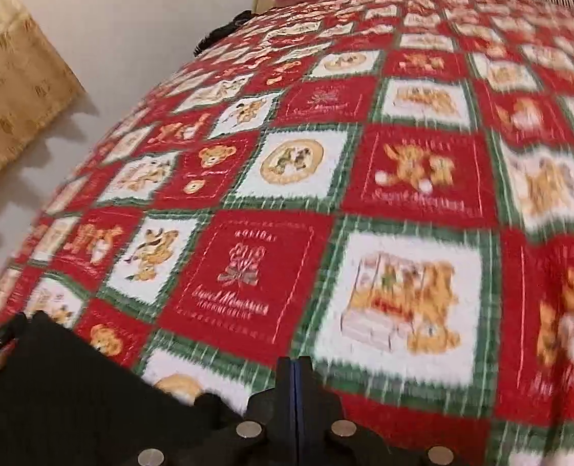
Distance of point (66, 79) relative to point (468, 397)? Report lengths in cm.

Straight line: 158.1 cm.

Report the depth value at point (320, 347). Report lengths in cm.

Looks like 13.2 cm.

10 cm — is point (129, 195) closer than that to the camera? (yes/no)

no

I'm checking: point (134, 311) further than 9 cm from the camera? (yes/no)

yes

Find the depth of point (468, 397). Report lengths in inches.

I'd estimate 3.7 in.

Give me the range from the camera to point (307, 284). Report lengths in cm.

I'd estimate 15.6 cm.

